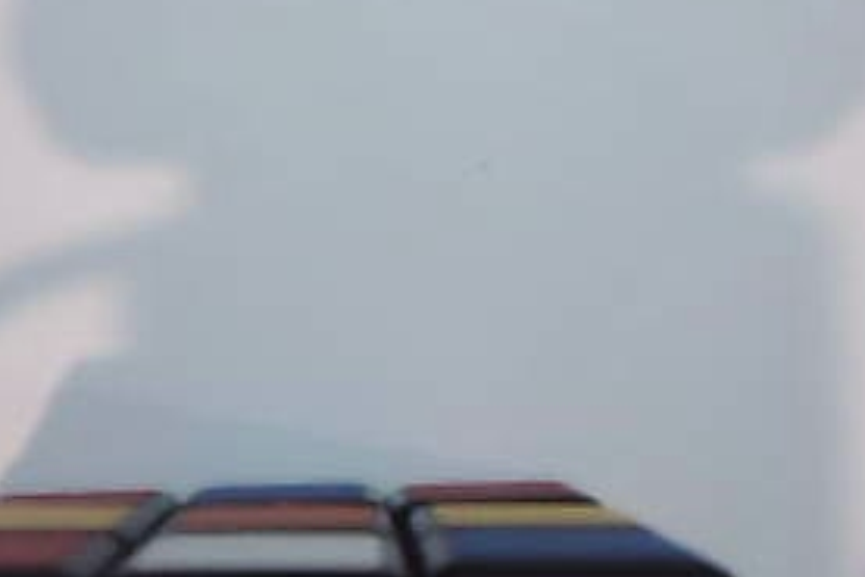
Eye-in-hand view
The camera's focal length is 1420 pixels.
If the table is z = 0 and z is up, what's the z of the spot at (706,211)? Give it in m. 0.000 meters.
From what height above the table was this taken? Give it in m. 0.140 meters.
